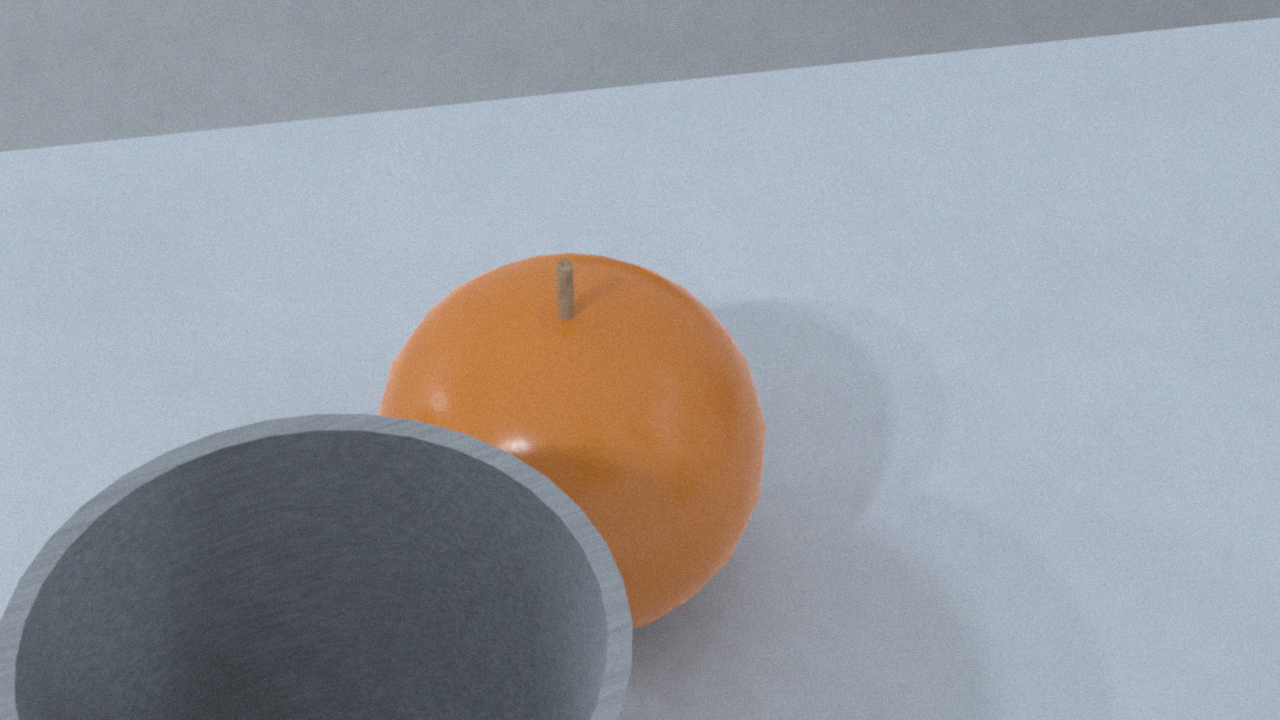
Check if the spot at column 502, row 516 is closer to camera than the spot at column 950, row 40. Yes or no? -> Yes
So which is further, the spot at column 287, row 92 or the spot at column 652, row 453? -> The spot at column 287, row 92
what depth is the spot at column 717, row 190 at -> 48.6 cm
